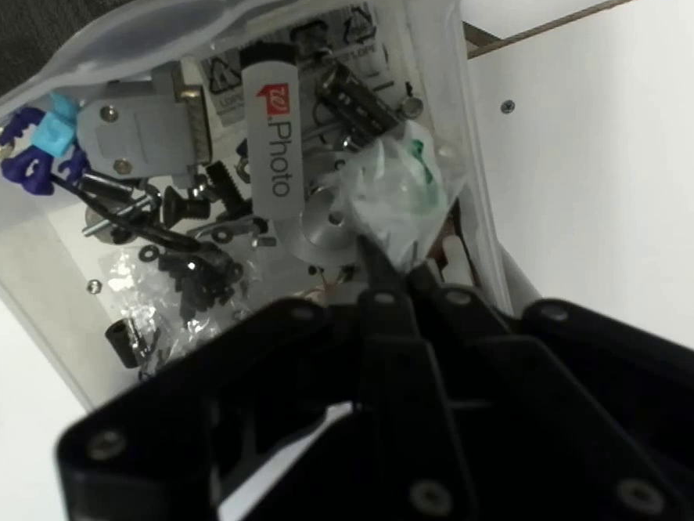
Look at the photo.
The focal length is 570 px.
Prompt: If the memory stick located at column 272, row 144 were picked up and set down at the grey plug located at column 137, row 130, which way would it have moved across the image: left or right?
Response: Left

Prompt: If the fingers spread to 2 in, is the memory stick located at column 272, row 144 too wide for them? Answer yes or no.
Response: No

